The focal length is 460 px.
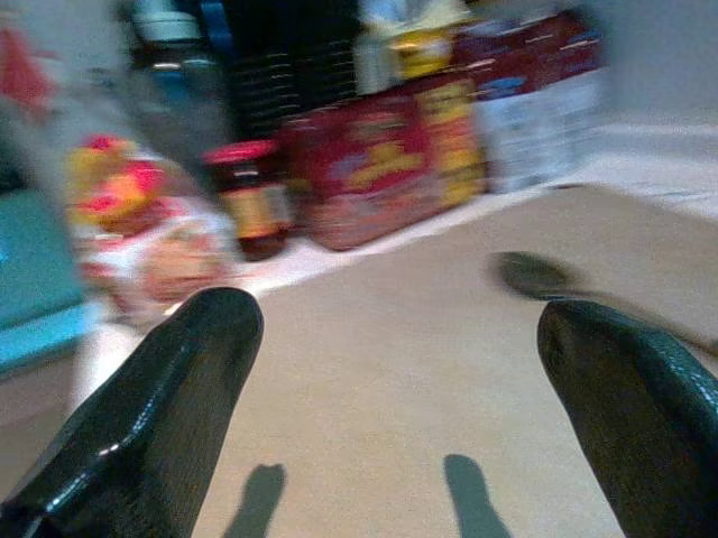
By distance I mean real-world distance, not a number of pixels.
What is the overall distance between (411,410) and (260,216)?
0.856 ft

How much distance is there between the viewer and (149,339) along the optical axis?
0.075 m

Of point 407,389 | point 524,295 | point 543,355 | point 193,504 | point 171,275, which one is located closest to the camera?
point 193,504

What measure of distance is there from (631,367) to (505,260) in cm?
27.9

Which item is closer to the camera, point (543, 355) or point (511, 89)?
point (543, 355)

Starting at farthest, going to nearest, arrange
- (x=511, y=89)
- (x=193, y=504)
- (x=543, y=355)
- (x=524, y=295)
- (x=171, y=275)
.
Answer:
(x=511, y=89) > (x=171, y=275) > (x=524, y=295) > (x=543, y=355) > (x=193, y=504)

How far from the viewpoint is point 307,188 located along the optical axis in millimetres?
400

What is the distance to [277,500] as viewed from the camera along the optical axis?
0.191 meters

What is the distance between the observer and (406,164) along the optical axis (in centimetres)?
42.1

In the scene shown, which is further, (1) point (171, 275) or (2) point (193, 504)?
(1) point (171, 275)

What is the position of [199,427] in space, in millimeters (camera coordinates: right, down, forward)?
(-26, 25, 73)

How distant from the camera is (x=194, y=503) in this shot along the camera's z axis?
7.4 cm

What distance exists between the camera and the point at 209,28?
0.433 meters

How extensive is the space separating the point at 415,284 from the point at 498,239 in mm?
94

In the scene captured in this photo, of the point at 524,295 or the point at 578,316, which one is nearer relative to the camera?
the point at 578,316

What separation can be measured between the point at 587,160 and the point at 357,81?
0.273 meters

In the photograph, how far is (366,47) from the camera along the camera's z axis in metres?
0.516

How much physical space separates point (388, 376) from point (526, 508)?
0.323ft

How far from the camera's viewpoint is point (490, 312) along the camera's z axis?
28.6 cm

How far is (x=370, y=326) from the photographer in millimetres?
297

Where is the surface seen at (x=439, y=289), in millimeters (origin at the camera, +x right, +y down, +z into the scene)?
(54, 14, 324)

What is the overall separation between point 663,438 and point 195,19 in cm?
48.6

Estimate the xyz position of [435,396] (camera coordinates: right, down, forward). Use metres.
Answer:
(0.036, 0.064, 0.229)
